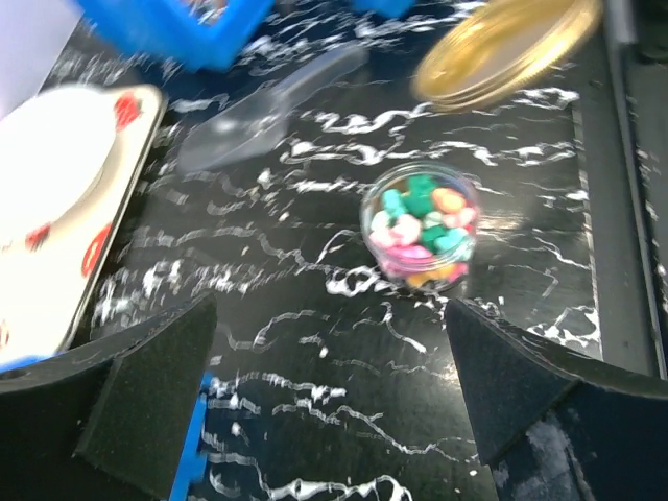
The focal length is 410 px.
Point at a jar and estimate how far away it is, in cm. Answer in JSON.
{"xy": [428, 263], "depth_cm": 27.7}
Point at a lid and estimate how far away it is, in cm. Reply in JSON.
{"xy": [495, 52], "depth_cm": 19.9}
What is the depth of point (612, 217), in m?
0.311
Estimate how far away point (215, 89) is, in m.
0.494
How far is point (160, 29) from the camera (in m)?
0.473
